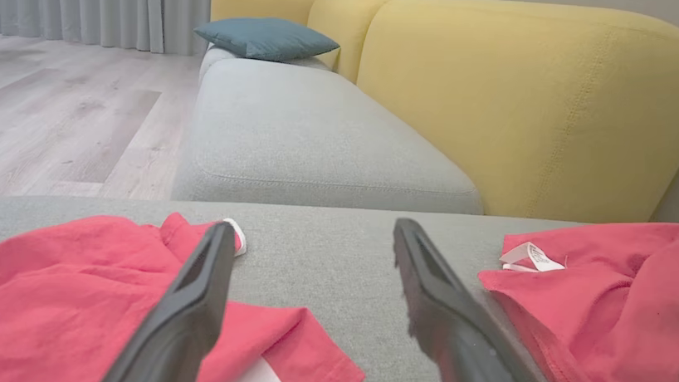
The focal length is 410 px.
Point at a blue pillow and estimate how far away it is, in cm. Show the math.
Location: (275, 40)
Opposite edges: (206, 39), (330, 39)
Size in the image = 330 - 206 = 124 px
Physical size ≈ 54.8 cm
Depth = focal length * physical size / size in the image = 410 * 54.8 / 124 = 181.2 cm
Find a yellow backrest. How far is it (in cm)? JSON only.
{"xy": [553, 91], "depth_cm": 67.3}
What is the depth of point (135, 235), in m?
0.321
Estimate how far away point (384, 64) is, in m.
1.386
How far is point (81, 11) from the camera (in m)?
3.214
